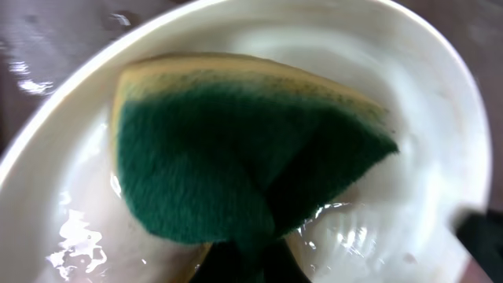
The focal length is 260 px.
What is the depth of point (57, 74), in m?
0.07
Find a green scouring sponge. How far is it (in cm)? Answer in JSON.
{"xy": [247, 140], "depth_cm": 8.4}
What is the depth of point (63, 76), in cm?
6.9
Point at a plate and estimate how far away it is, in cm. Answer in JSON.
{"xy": [376, 238], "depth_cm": 12.4}
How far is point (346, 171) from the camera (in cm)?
10.1
